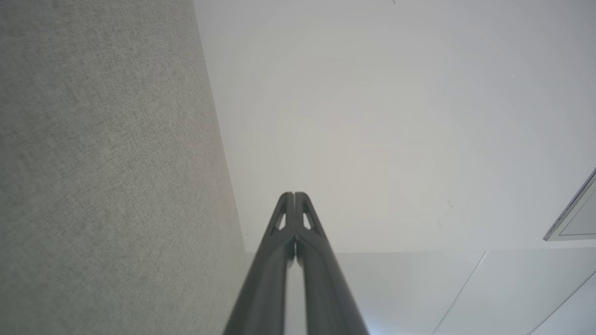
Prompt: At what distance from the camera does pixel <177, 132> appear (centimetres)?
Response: 25.1 centimetres

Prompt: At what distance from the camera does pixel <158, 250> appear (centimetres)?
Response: 21.8 centimetres

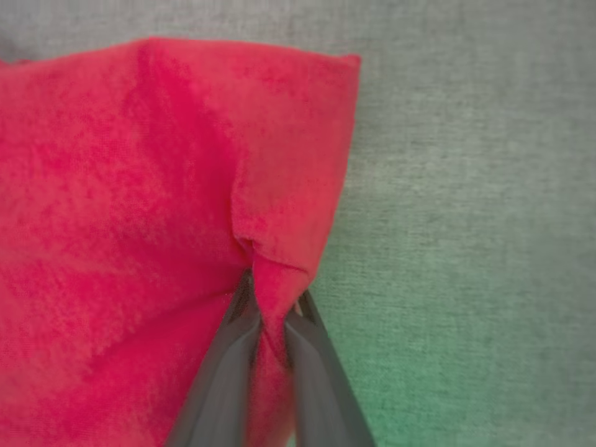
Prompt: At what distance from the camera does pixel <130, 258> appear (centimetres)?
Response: 9.4 centimetres

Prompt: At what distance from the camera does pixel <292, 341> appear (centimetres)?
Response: 6.9 centimetres

